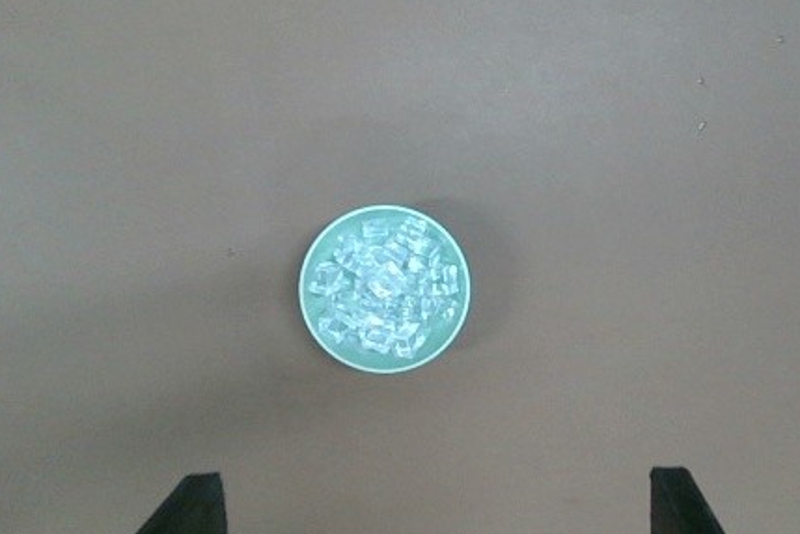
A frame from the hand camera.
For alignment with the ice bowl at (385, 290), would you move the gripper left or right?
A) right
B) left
B
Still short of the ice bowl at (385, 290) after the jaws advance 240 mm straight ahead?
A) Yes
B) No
A
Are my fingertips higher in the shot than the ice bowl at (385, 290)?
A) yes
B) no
B
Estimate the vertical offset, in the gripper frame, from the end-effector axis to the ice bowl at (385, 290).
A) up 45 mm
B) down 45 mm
B
